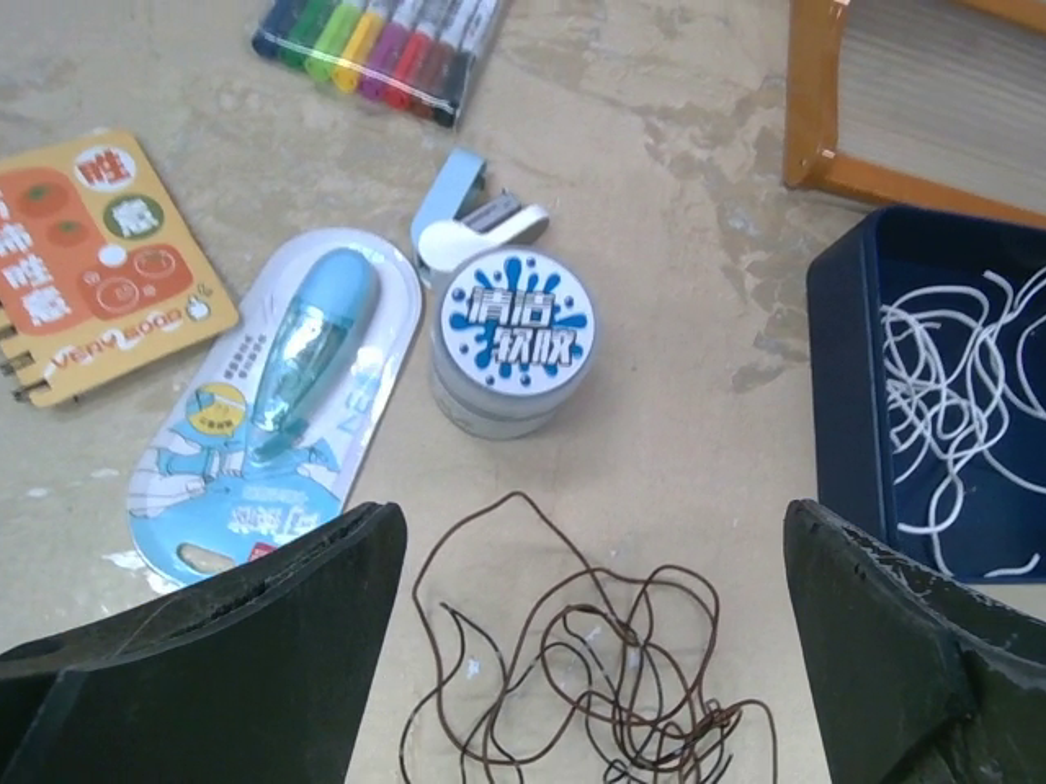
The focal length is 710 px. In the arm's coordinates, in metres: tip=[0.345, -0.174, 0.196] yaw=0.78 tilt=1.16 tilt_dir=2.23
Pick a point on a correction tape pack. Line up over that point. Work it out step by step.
Correction tape pack: at (249, 461)
Where the gripper would land: (500, 571)
Gap right in the image ≈ -0.108 m
Gap up in the image ≈ 0.042 m
Image right, in the arm's axes = (cos(yaw), sin(yaw)) = (cos(0.78), sin(0.78)) = (0.711, 0.703)
Image up, in the arm's axes = (-sin(yaw), cos(yaw)) = (-0.703, 0.711)
Move = gap right · image right + gap up · image up = -0.108 · (0.711, 0.703) + 0.042 · (-0.703, 0.711) = (-0.106, -0.046) m
Target = tip + move = (0.345, -0.174) + (-0.106, -0.046) = (0.239, -0.220) m
Distance to move = √((-0.106)² + (-0.046)²) = 0.116 m
Lined up before the move (within 0.02 m)? 0.116 ≥ 0.02, so no
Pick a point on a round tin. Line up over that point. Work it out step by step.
Round tin: at (514, 330)
Where the gripper would land: (500, 571)
Gap right in the image ≈ -0.008 m
Gap up in the image ≈ 0.085 m
Image right, in the arm's axes = (cos(yaw), sin(yaw)) = (cos(0.78), sin(0.78)) = (0.711, 0.703)
Image up, in the arm's axes = (-sin(yaw), cos(yaw)) = (-0.703, 0.711)
Move = gap right · image right + gap up · image up = -0.008 · (0.711, 0.703) + 0.085 · (-0.703, 0.711) = (-0.065, 0.055) m
Target = tip + move = (0.345, -0.174) + (-0.065, 0.055) = (0.280, -0.119) m
Distance to move = √((-0.065)² + 0.055²) = 0.085 m
Lined up before the move (within 0.02 m)? 0.085 ≥ 0.02, so no
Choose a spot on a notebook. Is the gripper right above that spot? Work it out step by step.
Notebook: at (61, 245)
Where the gripper would land: (500, 571)
Gap right in the image ≈ -0.188 m
Gap up in the image ≈ 0.124 m
Image right, in the arm's axes = (cos(yaw), sin(yaw)) = (cos(0.78), sin(0.78)) = (0.711, 0.703)
Image up, in the arm's axes = (-sin(yaw), cos(yaw)) = (-0.703, 0.711)
Move = gap right · image right + gap up · image up = -0.188 · (0.711, 0.703) + 0.124 · (-0.703, 0.711) = (-0.221, -0.044) m
Target = tip + move = (0.345, -0.174) + (-0.221, -0.044) = (0.124, -0.218) m
Distance to move = √((-0.221)² + (-0.044)²) = 0.225 m
Lined up (within 0.02 m)? 0.225 ≥ 0.02, so no
